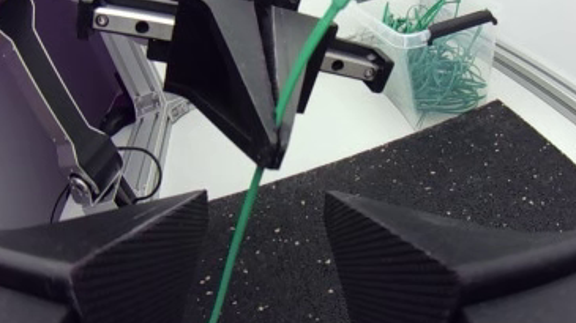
Input: how about the spot at (130,29), is it farther than 0.1 m from the camera
(yes/no)
Output: yes
Input: how about the spot at (452,92), is it farther than 0.21 m from the camera
(yes/no)
Output: yes
Input: how about the spot at (482,74), is it farther than 0.32 m from the camera
(yes/no)
Output: yes
Input: how about the spot at (286,161), is it farther than 0.84 m from the camera
(yes/no)
Output: no
Input: how about the spot at (92,73), is it farther than 3 m from the camera
(yes/no)
Output: no
Input: how about the spot at (275,282), is it farther than 0.2 m from the camera
(yes/no)
Output: yes
Input: What is the Euclidean distance between the spot at (286,161) and the spot at (452,92)?
Output: A straight line from the spot at (286,161) to the spot at (452,92) would be 0.282 m long.
